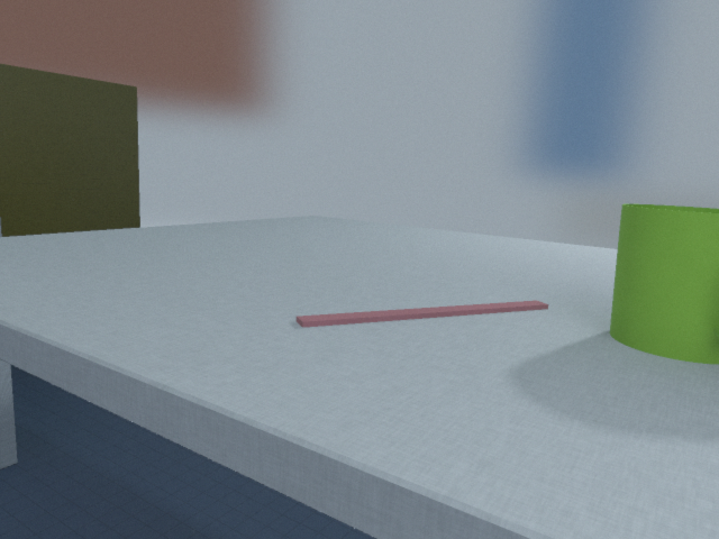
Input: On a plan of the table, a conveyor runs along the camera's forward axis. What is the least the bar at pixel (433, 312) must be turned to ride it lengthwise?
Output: 66 degrees
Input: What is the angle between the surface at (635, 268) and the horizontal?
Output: 88 degrees
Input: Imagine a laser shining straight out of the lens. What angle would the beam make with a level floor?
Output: 10 degrees
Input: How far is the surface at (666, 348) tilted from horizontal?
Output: 88 degrees
